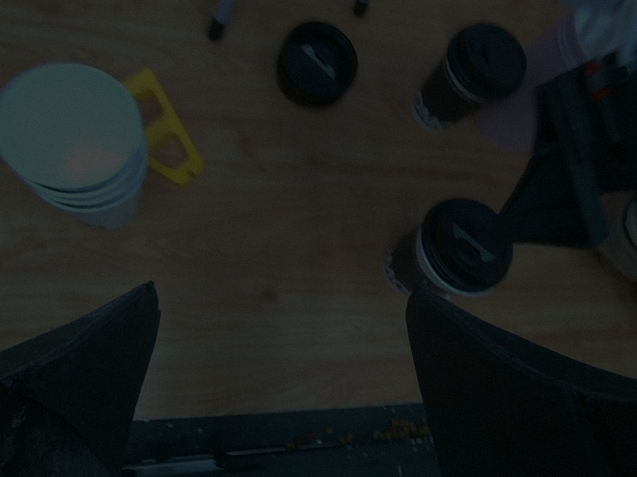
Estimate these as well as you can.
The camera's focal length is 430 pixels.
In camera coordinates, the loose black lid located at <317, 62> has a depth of 49.4 centimetres.
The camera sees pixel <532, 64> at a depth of 50.9 centimetres.
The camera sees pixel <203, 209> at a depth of 44.5 centimetres.
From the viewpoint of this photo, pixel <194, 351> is 41.0 centimetres away.
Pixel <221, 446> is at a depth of 41.2 centimetres.
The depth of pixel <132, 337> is 11.7 centimetres.
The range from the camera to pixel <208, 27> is 49.3 centimetres.
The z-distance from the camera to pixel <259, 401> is 41.8 centimetres.
